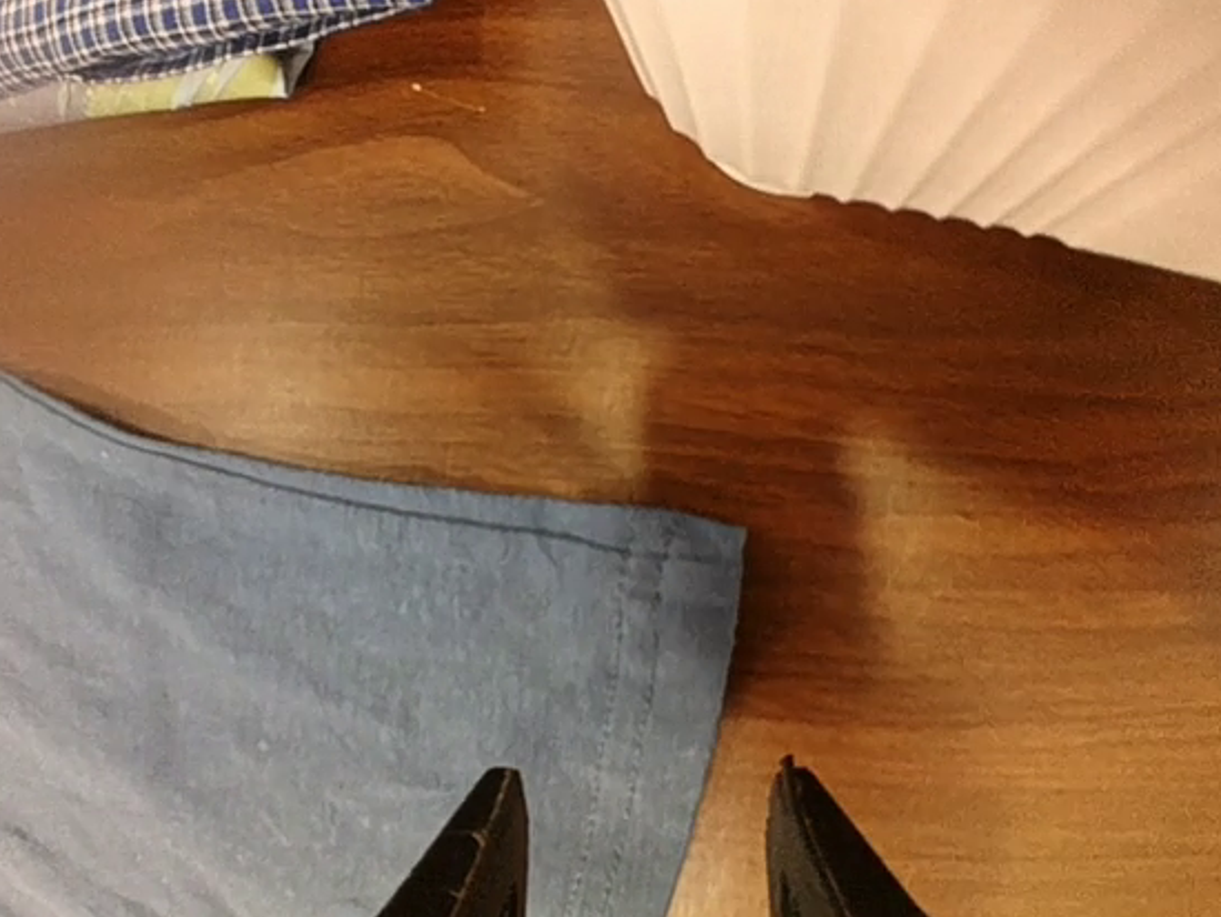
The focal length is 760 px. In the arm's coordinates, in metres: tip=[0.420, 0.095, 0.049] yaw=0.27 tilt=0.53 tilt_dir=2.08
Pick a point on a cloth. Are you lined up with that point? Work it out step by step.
Cloth: pixel (216, 682)
Where the gripper would land: (673, 733)
Gap right in the picture ≈ -0.099 m
Gap up in the picture ≈ 0.002 m
Picture right, in the arm's axes = (cos(yaw), sin(yaw)) = (cos(0.27), sin(0.27)) = (0.964, 0.267)
Picture up, in the arm's axes = (-sin(yaw), cos(yaw)) = (-0.267, 0.964)
Move = gap right × picture right + gap up × picture up = -0.099 × (0.964, 0.267) + 0.002 × (-0.267, 0.964) = (-0.096, -0.025) m
Target = tip + move = (0.420, 0.095) + (-0.096, -0.025) = (0.324, 0.070) m
Distance to move = √((-0.096)² + (-0.025)²) = 0.099 m
Lined up (within 0.02 m)? 0.099 ≥ 0.02, so no
